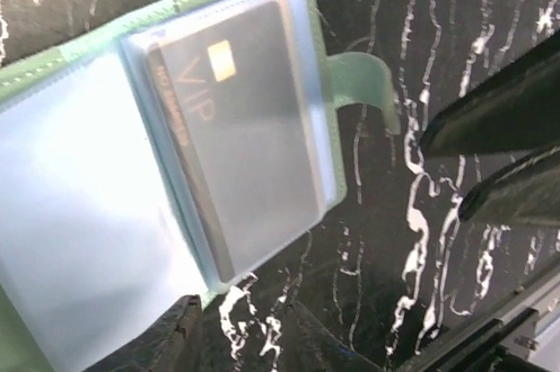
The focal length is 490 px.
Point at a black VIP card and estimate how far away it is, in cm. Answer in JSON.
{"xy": [221, 70], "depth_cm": 15.4}
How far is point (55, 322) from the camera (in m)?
0.14
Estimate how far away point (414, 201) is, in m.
0.28
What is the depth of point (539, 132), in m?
0.15
